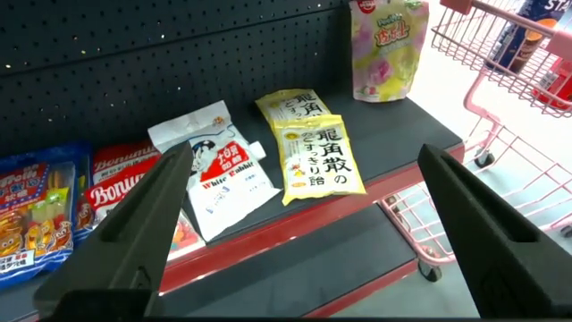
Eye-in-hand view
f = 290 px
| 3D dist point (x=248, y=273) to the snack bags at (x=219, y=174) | 41.6 cm. |
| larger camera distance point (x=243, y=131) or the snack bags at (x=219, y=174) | Point (x=243, y=131). |
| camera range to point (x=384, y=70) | 59.8 cm. |
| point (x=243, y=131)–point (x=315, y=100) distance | 16.4 cm. |
